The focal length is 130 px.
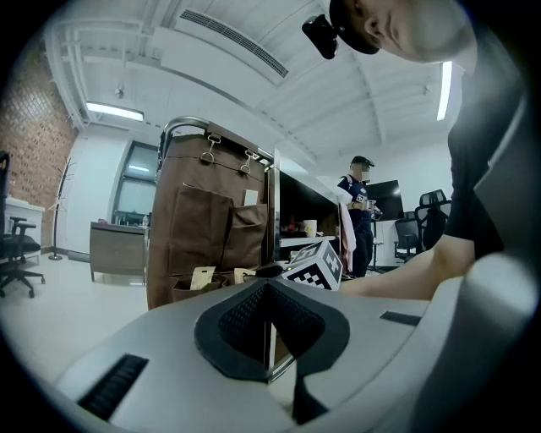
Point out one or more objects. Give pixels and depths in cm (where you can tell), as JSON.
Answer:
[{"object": "organizer", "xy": [204, 223], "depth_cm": 24.0}, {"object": "person", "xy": [358, 211]}]

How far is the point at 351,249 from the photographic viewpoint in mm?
1014

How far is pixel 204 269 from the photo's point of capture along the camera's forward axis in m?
0.23

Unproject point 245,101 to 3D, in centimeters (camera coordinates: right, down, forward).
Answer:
(-37.6, -175.6, 154.7)

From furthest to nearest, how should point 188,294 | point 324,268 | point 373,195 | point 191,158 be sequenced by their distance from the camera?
point 373,195 → point 191,158 → point 188,294 → point 324,268

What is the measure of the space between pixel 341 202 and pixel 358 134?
274.2 cm

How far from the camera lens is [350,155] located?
3.05 meters

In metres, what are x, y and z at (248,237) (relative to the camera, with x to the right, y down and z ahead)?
(-0.053, 0.050, 0.299)

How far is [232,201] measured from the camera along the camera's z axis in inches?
10.33

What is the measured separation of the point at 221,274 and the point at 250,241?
107mm

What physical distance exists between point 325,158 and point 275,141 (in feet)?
5.52

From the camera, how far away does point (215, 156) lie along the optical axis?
0.28 meters

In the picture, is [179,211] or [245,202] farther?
[245,202]

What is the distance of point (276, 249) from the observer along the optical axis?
14.38 inches

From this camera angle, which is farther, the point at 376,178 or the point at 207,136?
the point at 376,178

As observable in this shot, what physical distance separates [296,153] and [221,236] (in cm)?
371.0

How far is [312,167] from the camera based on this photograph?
3800mm

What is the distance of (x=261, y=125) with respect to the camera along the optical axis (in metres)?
2.27
